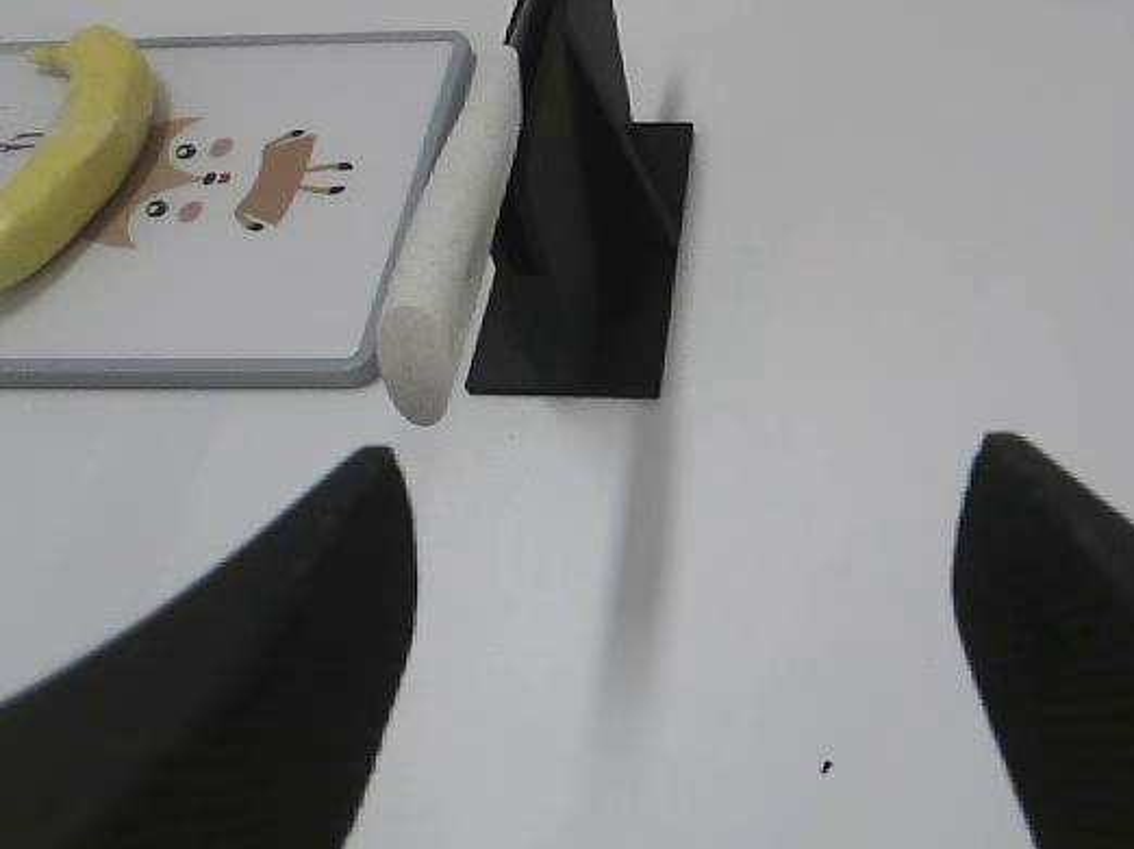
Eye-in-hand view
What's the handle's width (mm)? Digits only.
22
